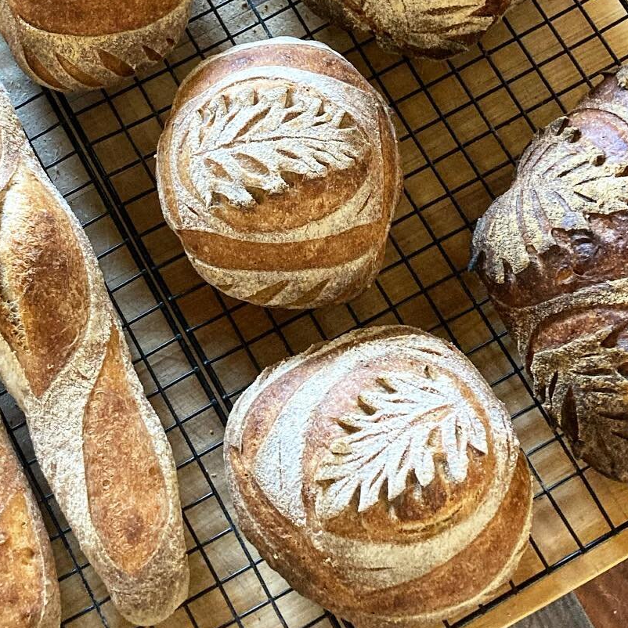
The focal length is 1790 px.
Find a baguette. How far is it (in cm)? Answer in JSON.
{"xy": [31, 296], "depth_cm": 88.8}
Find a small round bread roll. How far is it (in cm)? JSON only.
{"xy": [380, 477], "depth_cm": 82.6}
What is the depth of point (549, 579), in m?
0.93
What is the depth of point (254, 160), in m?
0.86
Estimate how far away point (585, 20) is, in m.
0.98
